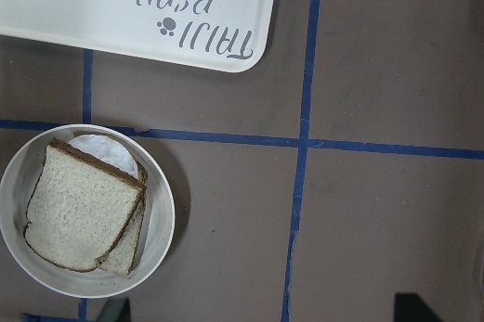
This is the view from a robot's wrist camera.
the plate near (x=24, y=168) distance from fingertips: 407mm.
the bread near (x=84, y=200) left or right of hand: Left.
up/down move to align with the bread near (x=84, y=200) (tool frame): 30mm down.
